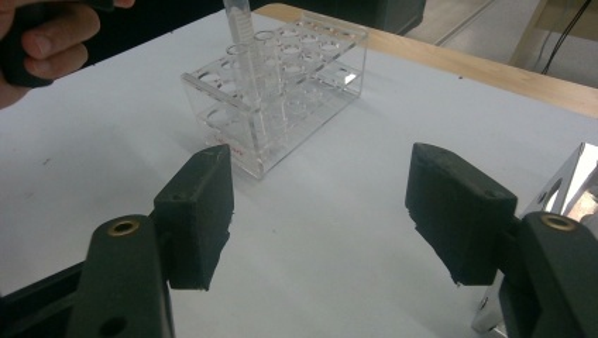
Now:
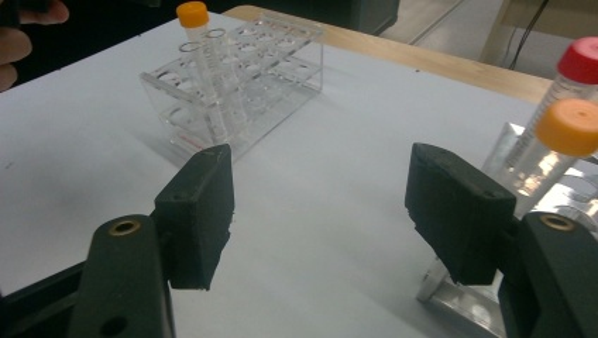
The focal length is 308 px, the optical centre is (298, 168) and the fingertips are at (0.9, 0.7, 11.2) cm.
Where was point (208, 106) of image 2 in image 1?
[252, 111]
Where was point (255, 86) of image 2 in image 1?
[295, 89]
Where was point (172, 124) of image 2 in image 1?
[209, 126]
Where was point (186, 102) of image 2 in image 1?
[230, 105]
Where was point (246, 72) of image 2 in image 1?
[289, 76]
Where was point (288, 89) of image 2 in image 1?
[328, 93]
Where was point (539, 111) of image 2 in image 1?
out of view
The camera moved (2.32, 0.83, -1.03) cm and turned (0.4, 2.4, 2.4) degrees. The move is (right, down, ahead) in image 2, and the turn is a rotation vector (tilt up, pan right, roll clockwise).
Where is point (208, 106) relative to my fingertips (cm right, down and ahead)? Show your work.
Same point in image 1: (252, 111)
Lens distortion: small
With the camera's turn undone = (252, 111) rotated by (-0.4, -2.4, -2.4) degrees = (236, 115)
Parallax in x = 236 - 208 = 28 px
Pixels from centre = 236 - 298 = -62 px
Depth = (focal length · move right - pixels from centre · move ahead) / parallax = (308 · 2.32 - (-62) · (-1.03)) / 28 = (714.56 - 63.86) / 28 = 650.7 / 28 = 23.2 cm
Right of the camera = (x - centre x) · depth / focal length = (208 - 298) · 23.2 / 308 = -6.8 cm
Down from the camera = (y - centre y) · depth / focal length = (106 - 168) · 23.2 / 308 = -4.7 cm
From the fingertips = (right, down, depth) - fingertips = (-6.8, -4.7, 23.2) - (0.9, 0.7, 11.2) = (-7.7, -5.4, 12.0) cm
If I closed now, would that point be between the fingertips? no
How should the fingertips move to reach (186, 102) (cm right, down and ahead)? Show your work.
Same point in image 1: (230, 105)
Lens distortion: small
With the camera's turn undone = (230, 105) rotated by (-0.4, -2.4, -2.4) degrees = (214, 110)
Parallax in x = 214 - 186 = 28 px
Pixels from centre = 214 - 298 = -84 px
Depth = (focal length · move right - pixels from centre · move ahead) / parallax = (308 · 2.32 - (-84) · (-1.03)) / 28 = (714.56 - 86.52) / 28 = 628.04 / 28 = 22.4 cm
Right of the camera = (x - centre x) · depth / focal length = (186 - 298) · 22.4 / 308 = -8.1 cm
Down from the camera = (y - centre y) · depth / focal length = (102 - 168) · 22.4 / 308 = -4.8 cm
From the fingertips = (right, down, depth) - fingertips = (-8.1, -4.8, 22.4) - (0.9, 0.7, 11.2) = (-9.0, -5.5, 11.2) cm
If I closed now, would that point be between the fingertips? no
